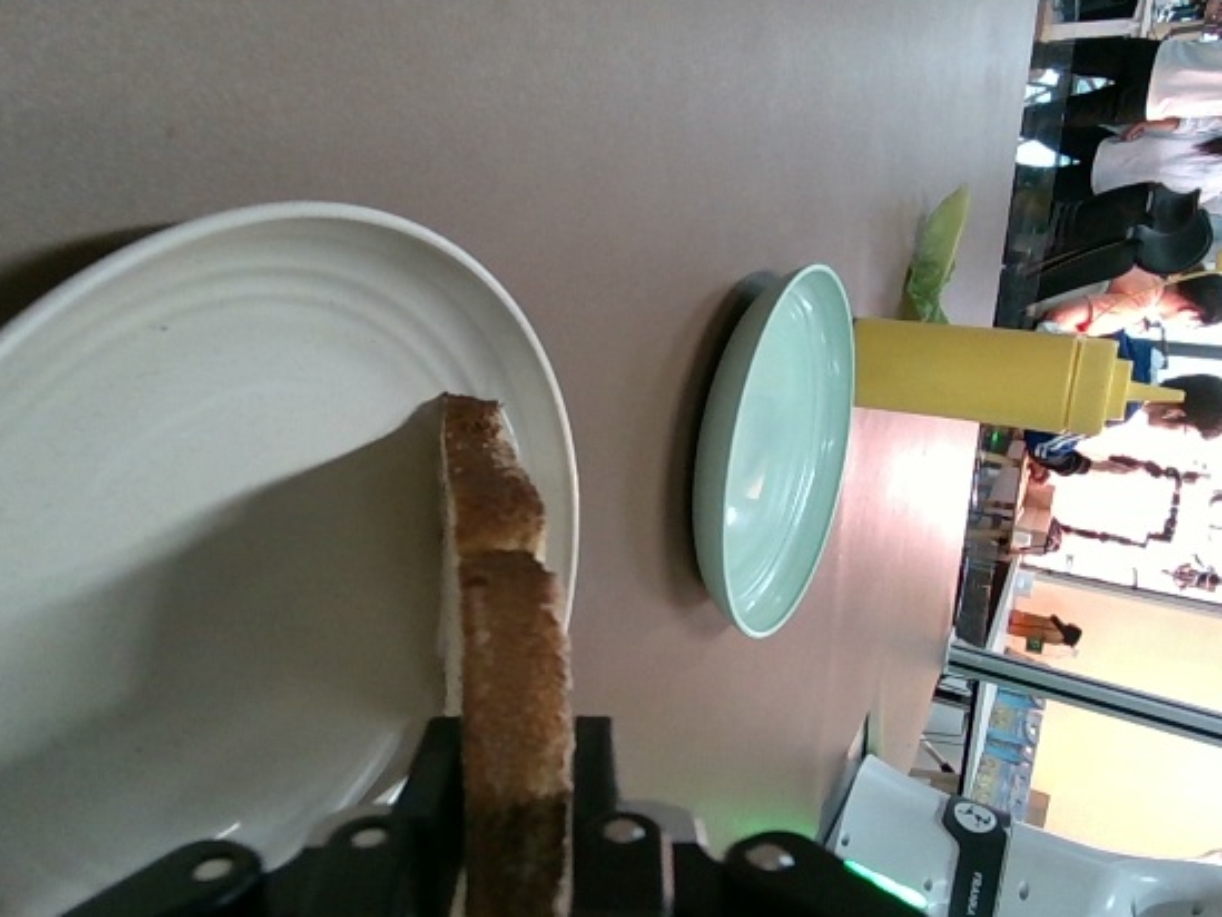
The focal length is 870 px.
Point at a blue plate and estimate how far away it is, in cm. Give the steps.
Pixel: (773, 444)
Edge pixels: (742, 630), (802, 270)
Size in the image = sqrt((802 - 742)**2 + (630 - 270)**2) = 365 px
Real size ~ 19.6 cm
Depth = focal length * real size / size in the image = 870 * 19.6 / 365 = 46.7 cm
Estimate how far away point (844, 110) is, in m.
0.542
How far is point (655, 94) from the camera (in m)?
0.337
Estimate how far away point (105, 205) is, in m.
0.165
